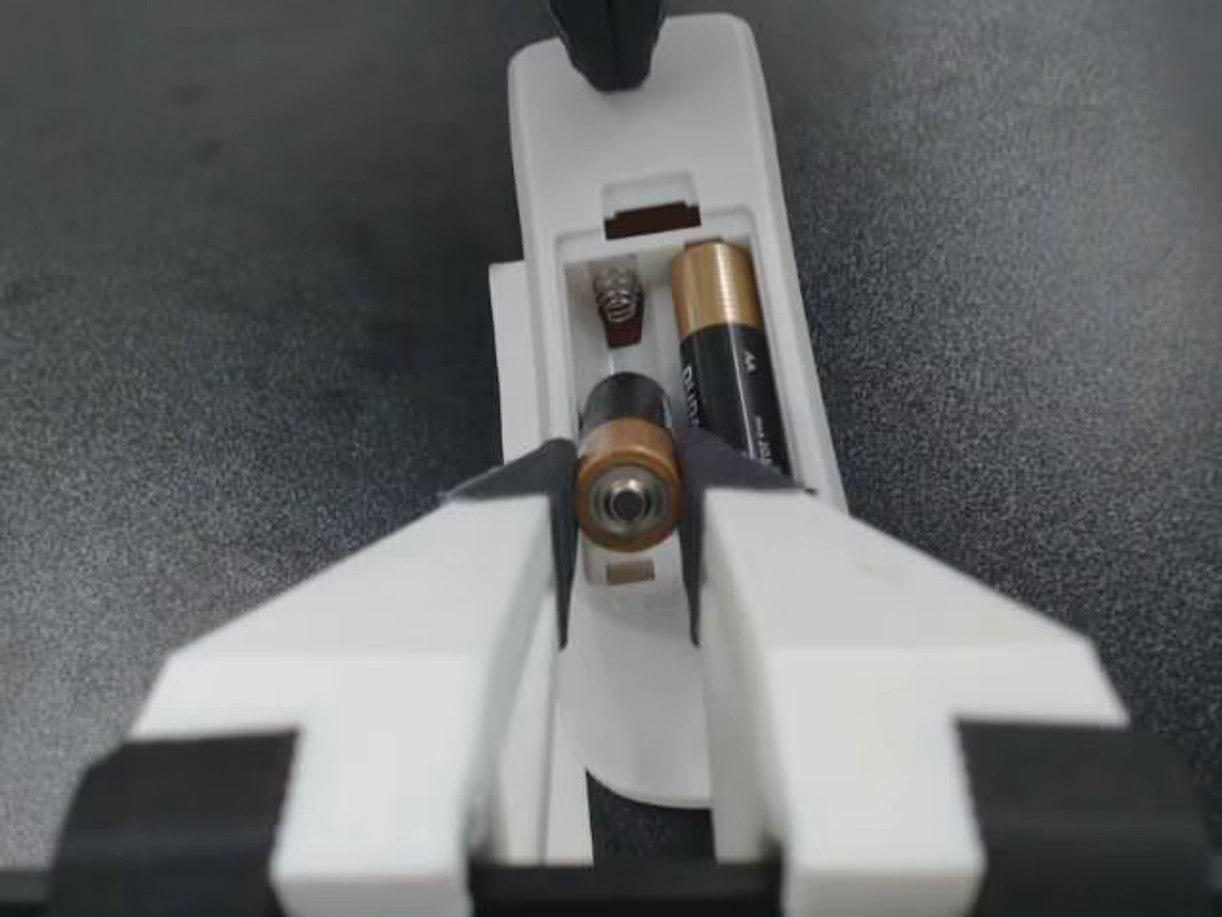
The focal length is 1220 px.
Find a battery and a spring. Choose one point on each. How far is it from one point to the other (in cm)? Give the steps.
Battery: pixel (722, 344), depth ≈ 18.9 cm
Spring: pixel (617, 287), depth ≈ 20.1 cm
Offset across the image ≈ 1.9 cm
Depth offset = 20.1 − 18.9 = 1.2 cm
Distance = √(offset across the image² + depth offset²) = √(1.9² + 1.2²) = 2.2 cm
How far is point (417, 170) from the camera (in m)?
0.240
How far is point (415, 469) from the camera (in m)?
0.212
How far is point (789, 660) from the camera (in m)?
0.067
